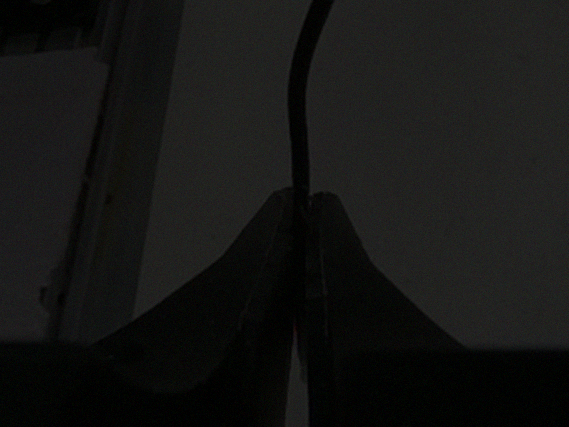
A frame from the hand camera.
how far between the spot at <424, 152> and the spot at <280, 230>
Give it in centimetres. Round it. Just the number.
29

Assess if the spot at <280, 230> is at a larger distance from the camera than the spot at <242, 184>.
No

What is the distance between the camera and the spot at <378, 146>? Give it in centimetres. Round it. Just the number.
41

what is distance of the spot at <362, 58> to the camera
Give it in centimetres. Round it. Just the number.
44

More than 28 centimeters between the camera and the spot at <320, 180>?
Yes

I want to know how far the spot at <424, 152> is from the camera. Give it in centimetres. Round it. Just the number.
40

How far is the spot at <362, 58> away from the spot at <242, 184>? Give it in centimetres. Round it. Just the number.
10

